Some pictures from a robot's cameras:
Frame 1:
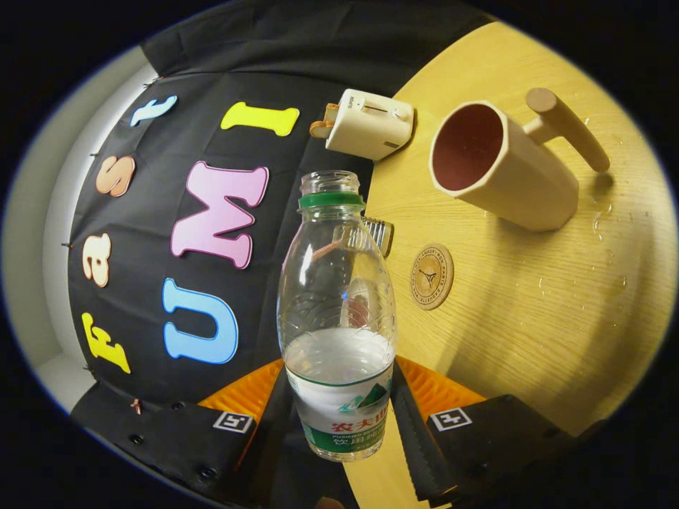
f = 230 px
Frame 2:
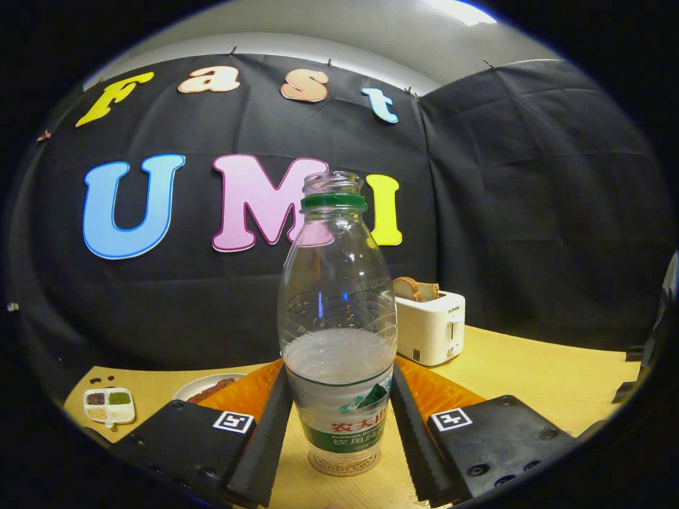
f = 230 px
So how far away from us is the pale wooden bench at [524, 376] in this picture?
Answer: 29.2 centimeters
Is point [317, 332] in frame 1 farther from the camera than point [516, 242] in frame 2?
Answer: No
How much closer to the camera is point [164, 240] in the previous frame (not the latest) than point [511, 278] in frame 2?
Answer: 19.2 centimeters
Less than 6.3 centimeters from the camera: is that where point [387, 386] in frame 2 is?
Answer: No
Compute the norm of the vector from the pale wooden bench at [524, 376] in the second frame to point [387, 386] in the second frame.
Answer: 43.8 centimeters
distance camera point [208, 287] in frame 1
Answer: 61.7 centimeters
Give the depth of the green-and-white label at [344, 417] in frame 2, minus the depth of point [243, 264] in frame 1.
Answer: -54.9 centimeters
